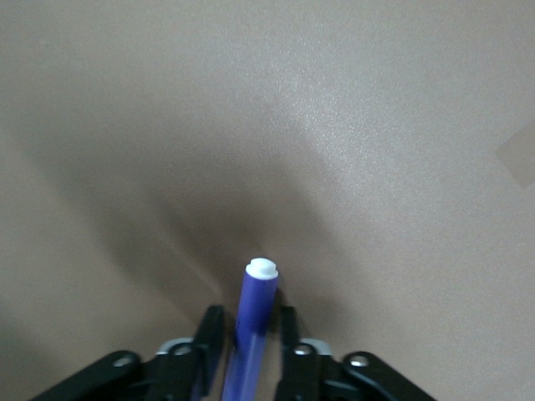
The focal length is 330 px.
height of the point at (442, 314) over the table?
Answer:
Approximately 0 cm
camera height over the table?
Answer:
Approximately 15 cm
